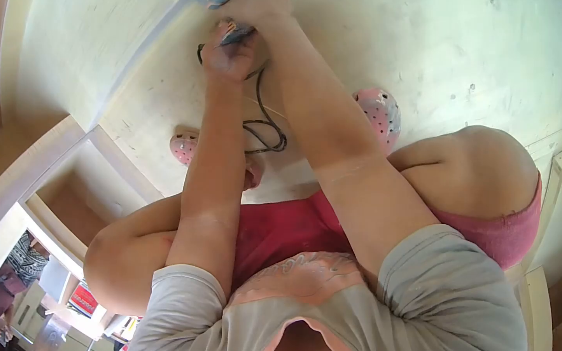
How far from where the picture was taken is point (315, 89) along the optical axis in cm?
24.1

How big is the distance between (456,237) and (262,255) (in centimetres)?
26.7

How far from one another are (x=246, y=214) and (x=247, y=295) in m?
0.20

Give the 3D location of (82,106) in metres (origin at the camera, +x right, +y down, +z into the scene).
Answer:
(-0.568, -0.208, 0.495)

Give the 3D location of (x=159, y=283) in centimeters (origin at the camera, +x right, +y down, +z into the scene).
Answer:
(-13.9, 12.7, 23.3)

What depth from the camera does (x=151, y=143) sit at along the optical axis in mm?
643

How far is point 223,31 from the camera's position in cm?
32.9

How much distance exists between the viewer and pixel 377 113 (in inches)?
15.71

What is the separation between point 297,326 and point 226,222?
0.580ft

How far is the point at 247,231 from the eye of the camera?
1.242ft

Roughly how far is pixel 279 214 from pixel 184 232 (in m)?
0.17

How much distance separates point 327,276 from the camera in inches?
8.90

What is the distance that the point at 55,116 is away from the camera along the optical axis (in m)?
0.53

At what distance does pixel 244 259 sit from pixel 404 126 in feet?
1.31

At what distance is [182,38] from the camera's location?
0.42m

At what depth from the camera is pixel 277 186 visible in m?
0.62

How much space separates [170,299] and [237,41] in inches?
15.38

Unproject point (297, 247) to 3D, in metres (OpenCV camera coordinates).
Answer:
(0.026, 0.105, 0.339)
